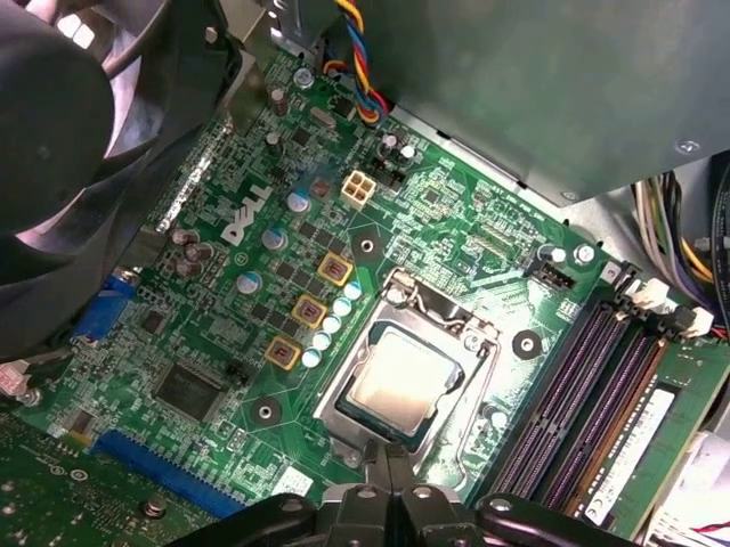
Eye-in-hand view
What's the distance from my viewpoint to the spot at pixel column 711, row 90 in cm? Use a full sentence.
From the viewpoint of this photo, the spot at pixel column 711, row 90 is 9.8 cm away.
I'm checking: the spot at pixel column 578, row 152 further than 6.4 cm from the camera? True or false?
true
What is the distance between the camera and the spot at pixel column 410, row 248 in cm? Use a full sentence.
The depth at the spot at pixel column 410, row 248 is 18.1 cm.
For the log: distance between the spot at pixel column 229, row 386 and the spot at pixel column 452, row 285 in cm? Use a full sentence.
The distance from the spot at pixel column 229, row 386 to the spot at pixel column 452, row 285 is 9.6 cm.
